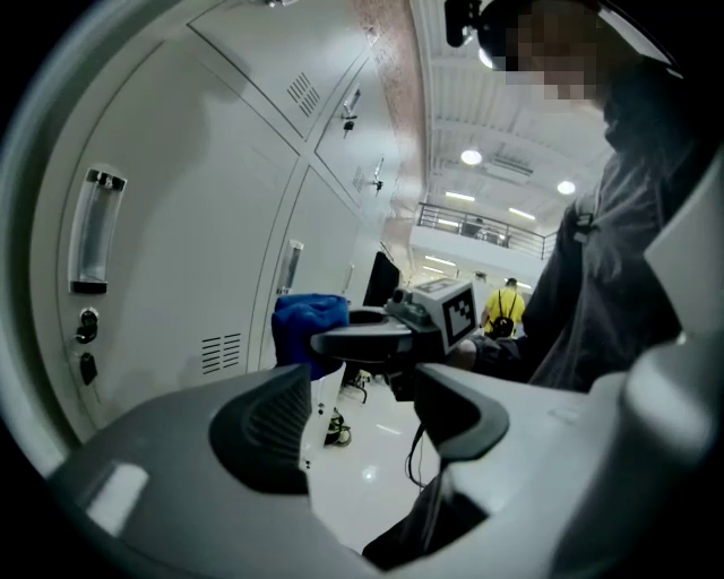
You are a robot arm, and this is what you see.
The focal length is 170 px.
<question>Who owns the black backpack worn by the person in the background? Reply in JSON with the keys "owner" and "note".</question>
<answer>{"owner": null, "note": "The photo doesn't show who owns the backpack, so I can't tell."}</answer>
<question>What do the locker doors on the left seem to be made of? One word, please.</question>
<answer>Metal</answer>
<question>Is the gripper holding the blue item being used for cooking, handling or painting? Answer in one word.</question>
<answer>Handling</answer>
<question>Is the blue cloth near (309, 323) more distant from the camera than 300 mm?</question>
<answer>no</answer>
